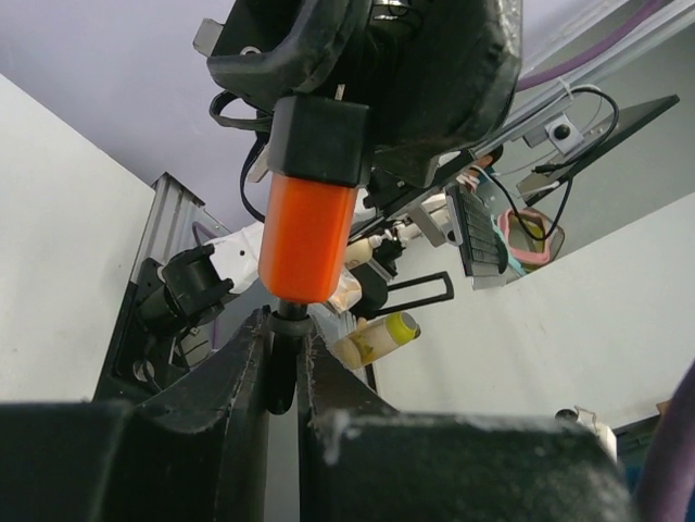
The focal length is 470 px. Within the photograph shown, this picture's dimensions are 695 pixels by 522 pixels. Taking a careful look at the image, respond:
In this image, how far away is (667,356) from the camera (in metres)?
2.08

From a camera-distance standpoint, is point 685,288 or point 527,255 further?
point 527,255

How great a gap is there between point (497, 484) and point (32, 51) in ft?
2.69

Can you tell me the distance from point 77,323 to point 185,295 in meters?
0.13

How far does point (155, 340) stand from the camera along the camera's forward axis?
0.59 metres

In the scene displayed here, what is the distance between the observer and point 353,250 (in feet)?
4.01

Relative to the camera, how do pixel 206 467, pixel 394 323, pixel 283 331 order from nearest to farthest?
pixel 206 467 < pixel 283 331 < pixel 394 323

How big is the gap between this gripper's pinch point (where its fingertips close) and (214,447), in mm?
100

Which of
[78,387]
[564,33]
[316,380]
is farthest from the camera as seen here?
[564,33]

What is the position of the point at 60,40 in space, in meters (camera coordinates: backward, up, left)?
(-0.628, 0.313, 0.407)

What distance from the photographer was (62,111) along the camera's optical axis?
0.69 m

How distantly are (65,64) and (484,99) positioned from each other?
2.483ft

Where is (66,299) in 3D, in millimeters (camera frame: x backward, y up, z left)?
(-520, -45, 329)

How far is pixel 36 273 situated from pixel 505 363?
233.4cm

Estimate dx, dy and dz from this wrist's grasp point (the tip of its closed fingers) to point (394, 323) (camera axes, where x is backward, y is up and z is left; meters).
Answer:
(-0.800, -0.105, -0.111)

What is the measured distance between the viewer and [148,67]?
2.209 ft

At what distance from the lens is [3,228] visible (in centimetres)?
49.4

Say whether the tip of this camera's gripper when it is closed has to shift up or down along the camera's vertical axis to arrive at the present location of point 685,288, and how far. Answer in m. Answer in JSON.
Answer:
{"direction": "down", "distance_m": 0.103}

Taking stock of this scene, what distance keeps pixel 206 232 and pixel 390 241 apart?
0.84 m

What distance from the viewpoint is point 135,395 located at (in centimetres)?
53.1

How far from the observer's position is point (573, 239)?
102.87 inches

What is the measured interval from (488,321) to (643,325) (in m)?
0.71

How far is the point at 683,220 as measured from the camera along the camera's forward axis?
2.35 metres

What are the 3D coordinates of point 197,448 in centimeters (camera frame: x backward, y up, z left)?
(-4.2, -1.7, 1.4)

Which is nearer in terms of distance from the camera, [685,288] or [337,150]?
[337,150]

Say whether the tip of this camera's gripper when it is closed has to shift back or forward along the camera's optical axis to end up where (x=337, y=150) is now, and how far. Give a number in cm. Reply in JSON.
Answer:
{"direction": "back", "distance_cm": 4.8}

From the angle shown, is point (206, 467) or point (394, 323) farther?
point (394, 323)
